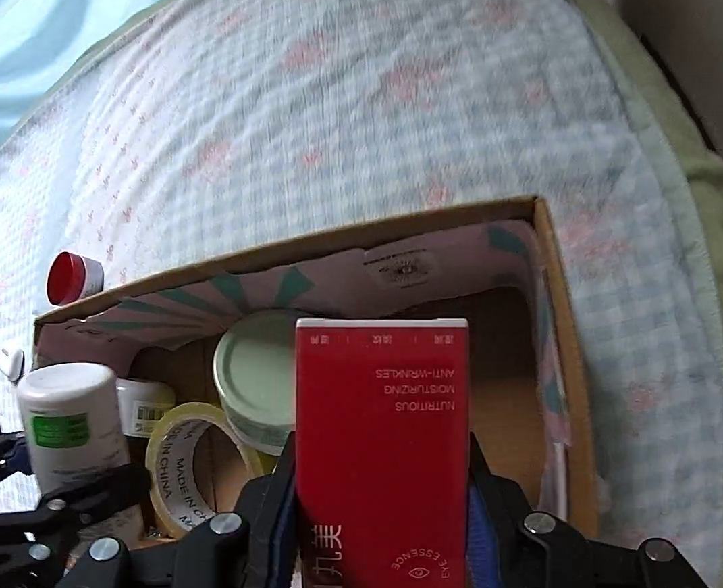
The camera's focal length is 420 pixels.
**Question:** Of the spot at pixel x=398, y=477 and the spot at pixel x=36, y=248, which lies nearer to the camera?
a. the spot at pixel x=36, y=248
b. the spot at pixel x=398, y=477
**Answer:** b. the spot at pixel x=398, y=477

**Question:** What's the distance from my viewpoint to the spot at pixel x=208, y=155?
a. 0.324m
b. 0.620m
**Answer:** a. 0.324m

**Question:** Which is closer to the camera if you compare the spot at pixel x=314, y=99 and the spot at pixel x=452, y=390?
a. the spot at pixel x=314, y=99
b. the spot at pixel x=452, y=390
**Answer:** b. the spot at pixel x=452, y=390

